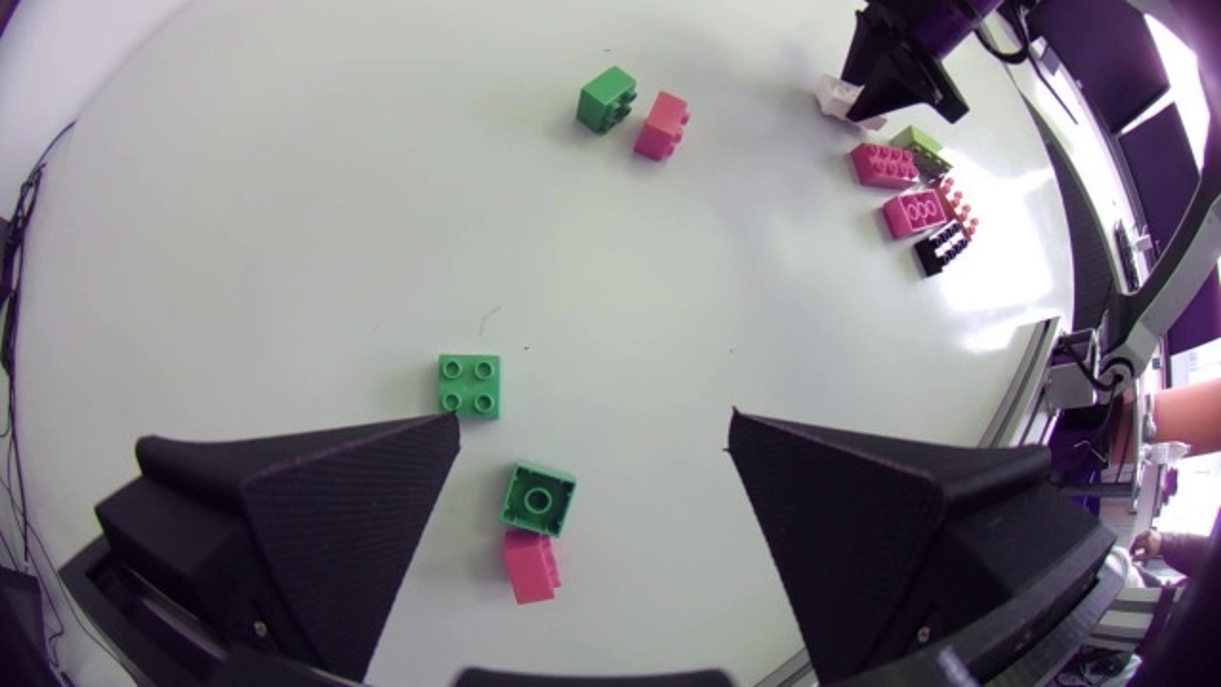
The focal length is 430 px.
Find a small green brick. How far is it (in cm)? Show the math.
Position in the image: (468, 373)
Endpoints: (469, 355), (469, 416)
Size in the image = 416 - 355 = 61 px
Real size: about 3.0 cm
Distance = focal length * real size / size in the image = 430 * 3.0 / 61 = 21.1 cm
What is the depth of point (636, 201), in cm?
25.7
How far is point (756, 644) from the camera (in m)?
0.212
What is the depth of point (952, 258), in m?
0.267
